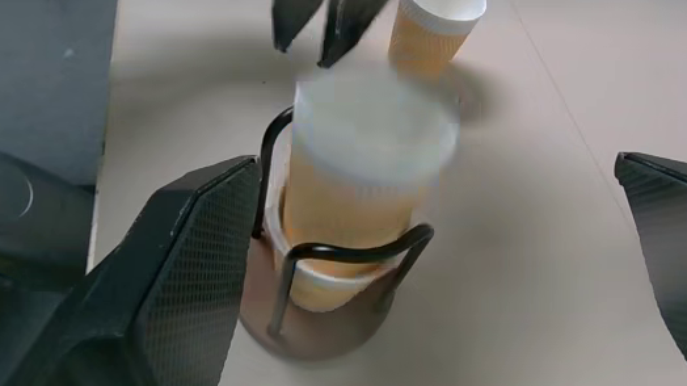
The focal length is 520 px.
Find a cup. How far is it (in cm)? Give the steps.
Position in the image: (442, 5)
Edges: (397, 13), (470, 30)
Size in pixels = sqrt((470 - 397)^2 + (30 - 13)^2) = 75 px
Actual size: about 5.8 cm
Depth = focal length * actual size / size in pixels = 520 * 5.8 / 75 = 40.2 cm
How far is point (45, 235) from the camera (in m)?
0.390
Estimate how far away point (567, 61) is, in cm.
52.9
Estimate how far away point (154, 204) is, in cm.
7.4
